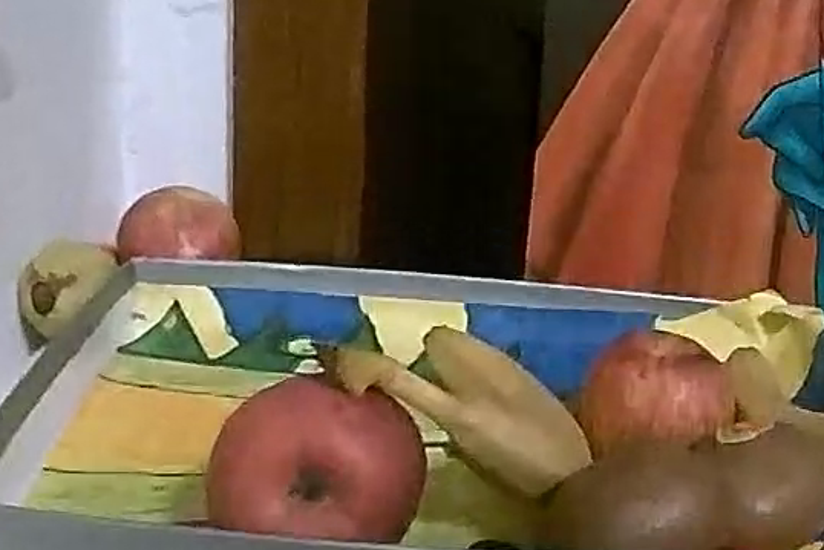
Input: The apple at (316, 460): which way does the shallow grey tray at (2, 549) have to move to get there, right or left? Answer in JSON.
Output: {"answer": "right"}
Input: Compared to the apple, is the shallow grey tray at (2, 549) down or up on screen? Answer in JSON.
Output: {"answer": "down"}
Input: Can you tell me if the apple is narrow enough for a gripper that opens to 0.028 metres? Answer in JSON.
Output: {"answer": false}
